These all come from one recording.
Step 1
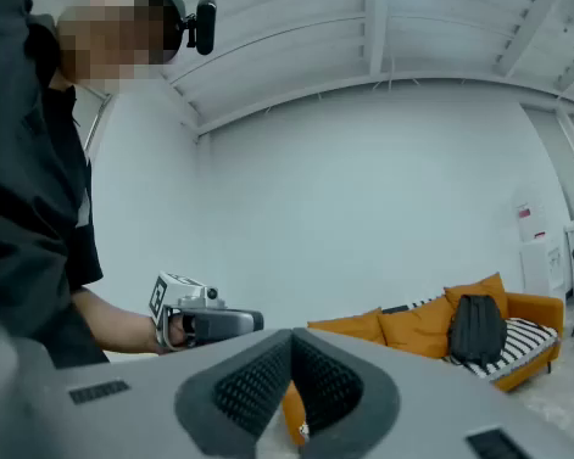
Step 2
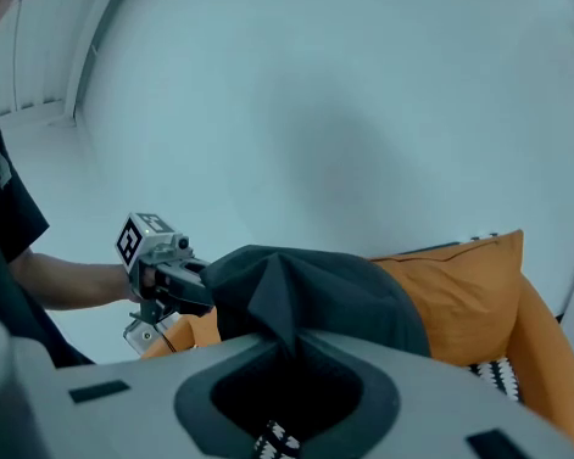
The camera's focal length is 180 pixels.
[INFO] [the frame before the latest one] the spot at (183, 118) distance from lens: 5.2 ft.
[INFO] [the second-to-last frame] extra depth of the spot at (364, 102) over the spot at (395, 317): 1.8 ft.
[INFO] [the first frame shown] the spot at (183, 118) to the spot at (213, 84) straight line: 1.5 ft.
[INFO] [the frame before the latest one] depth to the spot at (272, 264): 5.0 ft.
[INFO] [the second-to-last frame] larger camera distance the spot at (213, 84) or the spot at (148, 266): The spot at (213, 84).
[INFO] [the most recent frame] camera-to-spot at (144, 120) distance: 2.6 ft.
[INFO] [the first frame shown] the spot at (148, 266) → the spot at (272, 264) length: 3.1 ft.
